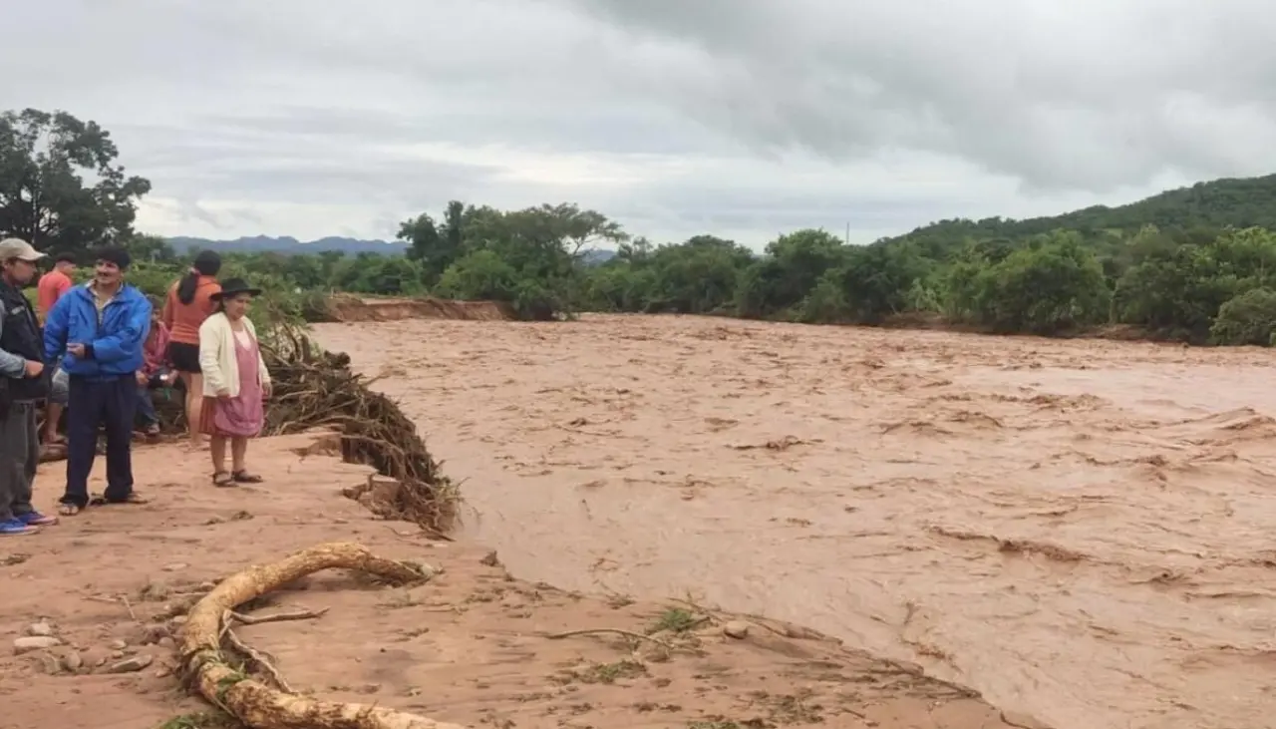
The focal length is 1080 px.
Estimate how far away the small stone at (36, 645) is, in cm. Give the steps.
Edge pixels: (13, 647), (59, 639)
Physical size ≈ 19.0 cm
Size in the image = sqrt((59 - 13)^2 + (647 - 639)^2) = 47 px
Distance = focal length * physical size / size in the image = 1080 * 19.0 / 47 = 436.6 cm
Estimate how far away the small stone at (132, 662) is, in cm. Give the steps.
Edge pixels: (107, 672), (152, 657)
Physical size ≈ 18.5 cm
Size in the image = sqrt((152 - 107)^2 + (672 - 657)^2) = 47 px
Distance = focal length * physical size / size in the image = 1080 * 18.5 / 47 = 425.1 cm
